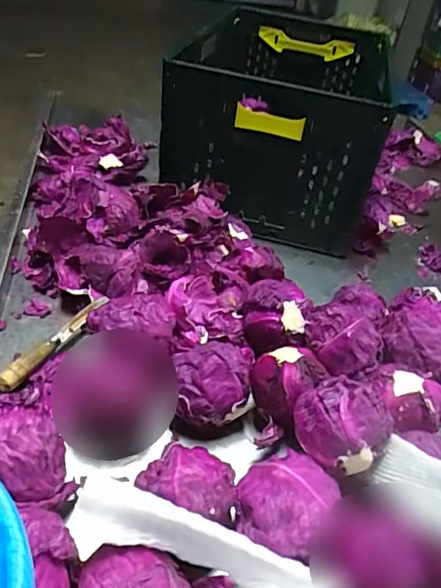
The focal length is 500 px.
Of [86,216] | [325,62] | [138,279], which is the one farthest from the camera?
[325,62]

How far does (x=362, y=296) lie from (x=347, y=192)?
24.7cm

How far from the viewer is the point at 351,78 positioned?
48.79 inches

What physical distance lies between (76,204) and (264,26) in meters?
0.688

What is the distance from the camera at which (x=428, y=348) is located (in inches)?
25.15

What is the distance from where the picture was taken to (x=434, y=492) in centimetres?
45.4

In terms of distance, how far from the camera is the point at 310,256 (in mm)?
924

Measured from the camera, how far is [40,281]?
0.774 meters

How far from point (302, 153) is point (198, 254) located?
0.909ft

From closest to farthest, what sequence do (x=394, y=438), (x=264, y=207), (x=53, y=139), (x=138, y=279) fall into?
(x=394, y=438) → (x=138, y=279) → (x=264, y=207) → (x=53, y=139)

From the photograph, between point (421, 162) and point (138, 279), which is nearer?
point (138, 279)

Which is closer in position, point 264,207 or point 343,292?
point 343,292

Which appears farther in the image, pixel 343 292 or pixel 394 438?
pixel 343 292

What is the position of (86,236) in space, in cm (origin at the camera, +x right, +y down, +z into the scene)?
(-20.6, -8.9, 76.5)

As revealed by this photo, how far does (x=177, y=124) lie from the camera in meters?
0.901

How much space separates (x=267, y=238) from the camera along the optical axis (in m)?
0.941

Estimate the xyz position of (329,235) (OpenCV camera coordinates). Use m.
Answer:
(0.204, -0.110, 0.930)

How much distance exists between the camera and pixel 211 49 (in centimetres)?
101.7

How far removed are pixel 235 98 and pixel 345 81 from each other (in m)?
0.587

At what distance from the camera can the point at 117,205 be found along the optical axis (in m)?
0.748

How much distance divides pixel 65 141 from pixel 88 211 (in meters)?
0.438

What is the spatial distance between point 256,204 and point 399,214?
1.135ft

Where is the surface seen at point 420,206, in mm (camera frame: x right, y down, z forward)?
(452, -198, 1122)
